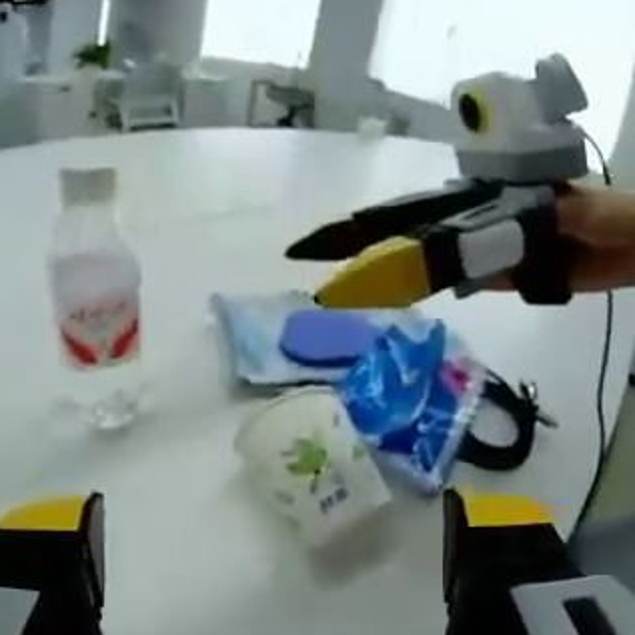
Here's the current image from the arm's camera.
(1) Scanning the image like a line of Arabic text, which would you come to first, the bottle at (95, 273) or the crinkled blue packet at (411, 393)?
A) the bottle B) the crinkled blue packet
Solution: B
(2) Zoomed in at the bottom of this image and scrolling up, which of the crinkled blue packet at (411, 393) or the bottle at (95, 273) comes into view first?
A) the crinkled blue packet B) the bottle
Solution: A
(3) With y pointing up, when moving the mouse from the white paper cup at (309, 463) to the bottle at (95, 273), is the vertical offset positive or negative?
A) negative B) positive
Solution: B
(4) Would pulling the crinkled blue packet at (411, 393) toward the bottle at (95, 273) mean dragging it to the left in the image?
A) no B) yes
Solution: B
